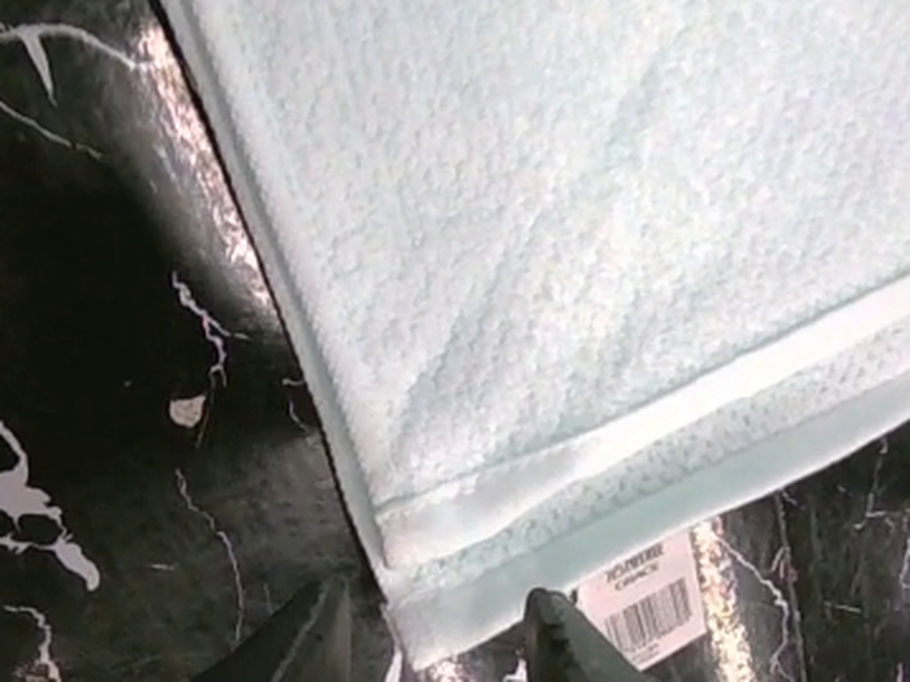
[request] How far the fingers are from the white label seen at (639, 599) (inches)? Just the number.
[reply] 3.6
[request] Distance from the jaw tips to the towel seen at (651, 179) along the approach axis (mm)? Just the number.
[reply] 80
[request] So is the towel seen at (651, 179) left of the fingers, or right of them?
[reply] right
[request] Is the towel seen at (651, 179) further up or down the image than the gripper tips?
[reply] up
